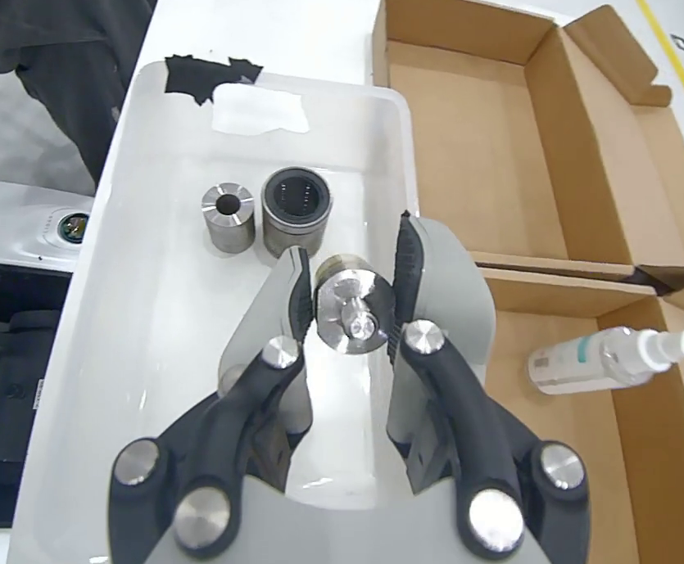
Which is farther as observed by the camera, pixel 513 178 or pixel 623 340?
pixel 513 178

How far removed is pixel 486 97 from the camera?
442mm

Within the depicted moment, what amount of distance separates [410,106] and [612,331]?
0.302 metres

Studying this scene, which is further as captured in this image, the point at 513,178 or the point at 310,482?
the point at 513,178

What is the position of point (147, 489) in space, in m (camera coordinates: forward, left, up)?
(0.071, 0.034, -0.036)

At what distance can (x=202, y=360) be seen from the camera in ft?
1.006

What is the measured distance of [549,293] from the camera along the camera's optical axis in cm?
31.5

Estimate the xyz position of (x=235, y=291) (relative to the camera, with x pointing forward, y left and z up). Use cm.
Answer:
(32.7, 8.9, -0.7)

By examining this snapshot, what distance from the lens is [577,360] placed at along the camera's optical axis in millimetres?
278

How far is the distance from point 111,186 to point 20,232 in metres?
0.419

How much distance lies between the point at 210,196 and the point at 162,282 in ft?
0.267

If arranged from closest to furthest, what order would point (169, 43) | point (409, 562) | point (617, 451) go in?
1. point (409, 562)
2. point (617, 451)
3. point (169, 43)

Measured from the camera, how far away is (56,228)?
1.778ft

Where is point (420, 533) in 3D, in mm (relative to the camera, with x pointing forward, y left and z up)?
(59, -11, -37)

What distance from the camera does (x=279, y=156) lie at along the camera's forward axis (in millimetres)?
361

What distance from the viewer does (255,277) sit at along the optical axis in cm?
33.3

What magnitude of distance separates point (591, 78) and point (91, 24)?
2.020 feet

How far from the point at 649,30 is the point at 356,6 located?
7.322 ft

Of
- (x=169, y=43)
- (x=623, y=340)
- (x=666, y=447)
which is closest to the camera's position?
(x=623, y=340)

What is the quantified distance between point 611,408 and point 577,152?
25.3cm

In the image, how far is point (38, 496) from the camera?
179 mm

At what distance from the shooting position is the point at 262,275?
335 mm

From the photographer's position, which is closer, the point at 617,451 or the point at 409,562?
the point at 409,562
